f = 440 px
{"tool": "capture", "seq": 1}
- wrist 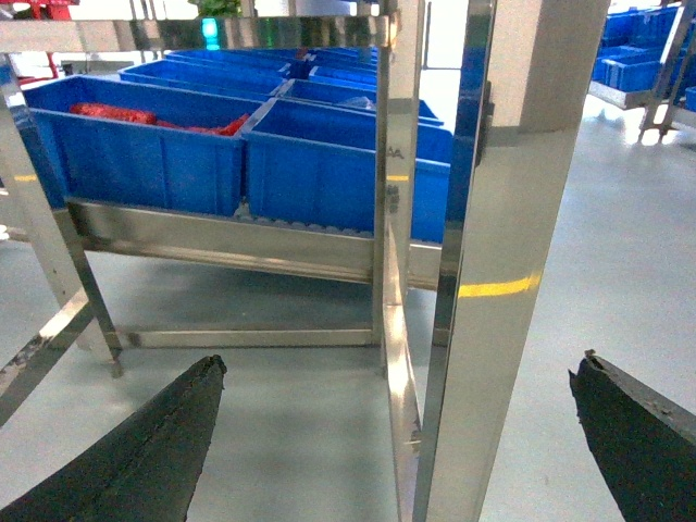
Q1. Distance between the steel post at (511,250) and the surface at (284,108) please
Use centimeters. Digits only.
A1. 101.6

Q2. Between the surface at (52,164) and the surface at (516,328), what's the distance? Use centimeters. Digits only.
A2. 92.0

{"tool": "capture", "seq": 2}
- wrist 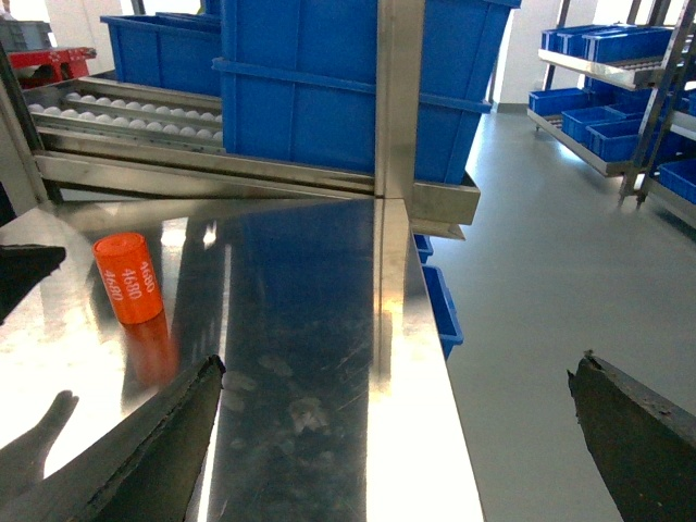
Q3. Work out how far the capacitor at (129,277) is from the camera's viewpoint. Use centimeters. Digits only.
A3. 42.1

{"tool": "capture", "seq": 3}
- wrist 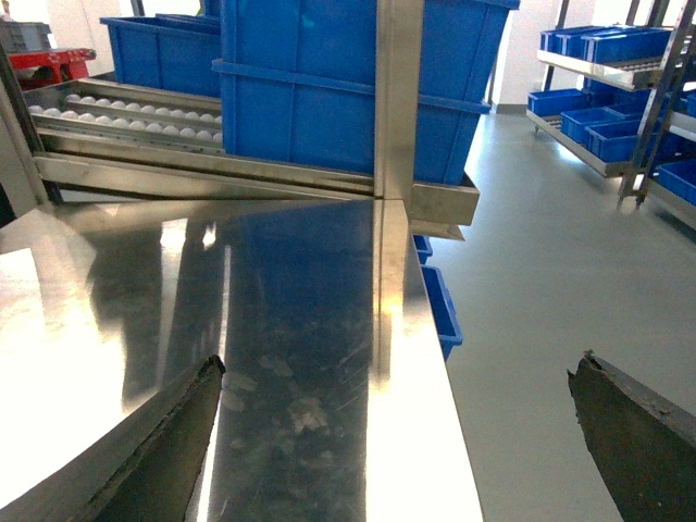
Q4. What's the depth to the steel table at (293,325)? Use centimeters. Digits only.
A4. 45.1

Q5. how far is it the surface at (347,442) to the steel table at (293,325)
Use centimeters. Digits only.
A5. 15.4

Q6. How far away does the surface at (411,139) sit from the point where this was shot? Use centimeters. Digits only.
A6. 69.4

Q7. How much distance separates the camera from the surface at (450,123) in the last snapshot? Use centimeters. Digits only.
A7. 76.6

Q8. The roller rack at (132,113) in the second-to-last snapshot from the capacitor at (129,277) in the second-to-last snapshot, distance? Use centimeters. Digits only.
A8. 78.1

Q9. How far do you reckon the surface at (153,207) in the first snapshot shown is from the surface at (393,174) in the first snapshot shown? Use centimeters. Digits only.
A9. 49.0

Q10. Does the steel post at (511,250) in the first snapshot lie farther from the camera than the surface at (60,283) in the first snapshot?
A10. No.

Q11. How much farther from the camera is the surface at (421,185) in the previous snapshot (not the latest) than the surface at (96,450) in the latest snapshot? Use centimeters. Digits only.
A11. 72.5

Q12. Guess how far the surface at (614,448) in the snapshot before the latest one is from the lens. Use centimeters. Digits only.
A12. 8.3

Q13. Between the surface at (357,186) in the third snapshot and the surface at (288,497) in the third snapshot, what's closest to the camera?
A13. surface at (288,497) in the third snapshot

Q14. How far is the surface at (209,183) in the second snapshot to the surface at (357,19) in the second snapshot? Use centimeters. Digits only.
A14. 36.4

